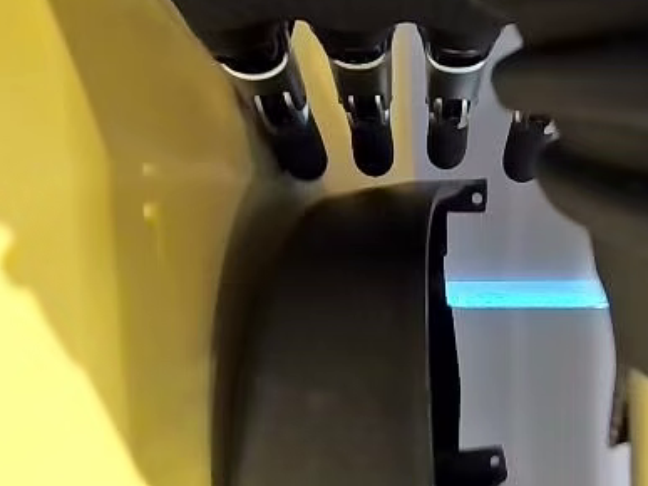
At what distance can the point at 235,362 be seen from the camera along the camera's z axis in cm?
13.9

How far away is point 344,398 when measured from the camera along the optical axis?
0.421 ft

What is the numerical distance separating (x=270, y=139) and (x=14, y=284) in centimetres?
8.7

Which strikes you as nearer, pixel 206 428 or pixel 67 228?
pixel 67 228

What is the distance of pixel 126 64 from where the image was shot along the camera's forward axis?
101 millimetres

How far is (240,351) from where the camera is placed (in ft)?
0.47

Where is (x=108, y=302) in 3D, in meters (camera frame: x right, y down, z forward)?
(-0.037, 0.011, 0.096)

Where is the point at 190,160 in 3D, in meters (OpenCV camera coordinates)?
(-0.028, -0.018, 0.119)

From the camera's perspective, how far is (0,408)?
0.255ft

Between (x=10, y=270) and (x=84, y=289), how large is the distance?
0.01 metres

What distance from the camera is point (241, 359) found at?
0.14 m

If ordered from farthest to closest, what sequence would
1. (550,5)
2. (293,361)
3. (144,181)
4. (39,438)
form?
1. (293,361)
2. (144,181)
3. (39,438)
4. (550,5)

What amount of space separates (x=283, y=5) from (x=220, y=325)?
75mm

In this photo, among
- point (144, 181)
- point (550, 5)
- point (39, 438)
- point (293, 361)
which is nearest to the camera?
point (550, 5)

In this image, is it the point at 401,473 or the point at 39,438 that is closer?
the point at 39,438

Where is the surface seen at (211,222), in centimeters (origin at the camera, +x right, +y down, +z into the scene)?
(-2.5, -0.5, 12.7)

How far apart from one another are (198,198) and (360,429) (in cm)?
6.6

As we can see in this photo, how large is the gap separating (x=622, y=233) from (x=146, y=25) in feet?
0.30

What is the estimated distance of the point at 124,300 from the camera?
10.1 centimetres

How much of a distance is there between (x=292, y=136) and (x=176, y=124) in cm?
4.6

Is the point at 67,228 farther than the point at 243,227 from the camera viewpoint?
No

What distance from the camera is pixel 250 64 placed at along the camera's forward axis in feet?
0.39

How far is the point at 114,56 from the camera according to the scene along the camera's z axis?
99mm
